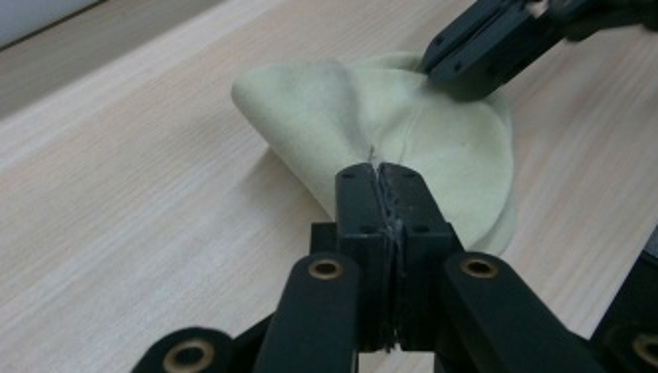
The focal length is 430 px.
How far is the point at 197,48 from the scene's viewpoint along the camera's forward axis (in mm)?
192

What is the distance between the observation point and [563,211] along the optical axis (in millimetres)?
177

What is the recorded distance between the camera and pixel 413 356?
146mm

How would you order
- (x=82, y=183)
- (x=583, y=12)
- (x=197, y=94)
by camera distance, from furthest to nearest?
(x=197, y=94) > (x=82, y=183) > (x=583, y=12)

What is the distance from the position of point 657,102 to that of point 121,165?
0.251 metres

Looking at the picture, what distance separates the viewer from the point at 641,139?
7.82 inches

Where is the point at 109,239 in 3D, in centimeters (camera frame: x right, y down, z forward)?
(-7.6, 1.8, 15.2)

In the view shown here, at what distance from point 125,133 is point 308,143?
8.9cm

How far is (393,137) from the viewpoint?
0.163 m

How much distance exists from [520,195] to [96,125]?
17.4 cm

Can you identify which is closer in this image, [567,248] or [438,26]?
[567,248]

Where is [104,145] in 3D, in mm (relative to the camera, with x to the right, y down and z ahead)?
(-86, -16, 167)

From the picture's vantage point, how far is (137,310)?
14.3 cm

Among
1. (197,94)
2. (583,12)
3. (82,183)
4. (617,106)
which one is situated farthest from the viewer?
(617,106)

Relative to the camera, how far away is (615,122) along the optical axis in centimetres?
20.2

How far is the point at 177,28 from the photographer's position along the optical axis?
195mm

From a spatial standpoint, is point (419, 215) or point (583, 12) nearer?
point (419, 215)

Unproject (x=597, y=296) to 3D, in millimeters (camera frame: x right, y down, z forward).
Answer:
(103, 42, 163)

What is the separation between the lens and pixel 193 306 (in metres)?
0.146

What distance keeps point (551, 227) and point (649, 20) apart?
0.275 feet

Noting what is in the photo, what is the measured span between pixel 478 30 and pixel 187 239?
0.129 m

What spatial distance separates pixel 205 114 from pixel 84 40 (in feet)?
0.215

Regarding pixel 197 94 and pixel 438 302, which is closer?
pixel 438 302
